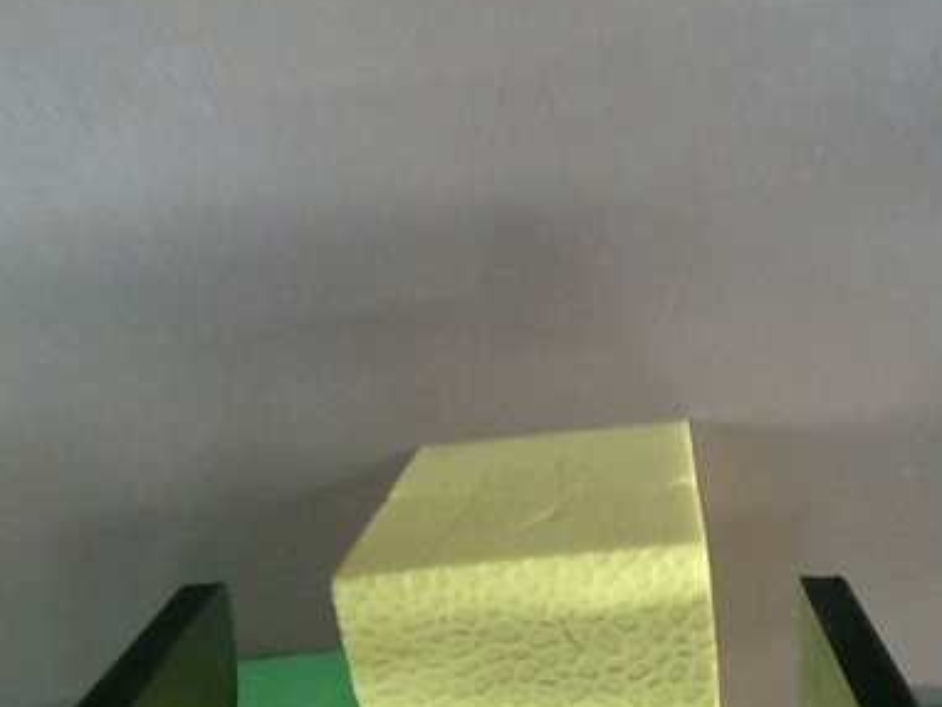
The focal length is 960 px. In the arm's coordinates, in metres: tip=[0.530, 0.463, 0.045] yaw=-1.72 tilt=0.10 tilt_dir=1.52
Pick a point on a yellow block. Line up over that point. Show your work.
Yellow block: at (537, 641)
Where the gripper would land: (516, 596)
Gap right in the picture ≈ 0.007 m
Gap up in the picture ≈ 0.003 m
Picture right, in the arm's axes = (cos(yaw), sin(yaw)) = (cos(-1.72), sin(-1.72)) = (-0.149, -0.989)
Picture up, in the arm's axes = (-sin(yaw), cos(yaw)) = (0.989, -0.149)
Move = gap right * picture right + gap up * picture up = 0.007 * (-0.149, -0.989) + 0.003 * (0.989, -0.149) = (0.002, -0.007) m
Target = tip + move = (0.530, 0.463) + (0.002, -0.007) = (0.532, 0.456) m
Distance to move = sqrt(0.002^2 + (-0.007)^2) = 0.007 m
Lined up already (within 0.02 m)? 0.007 < 0.02, so yes
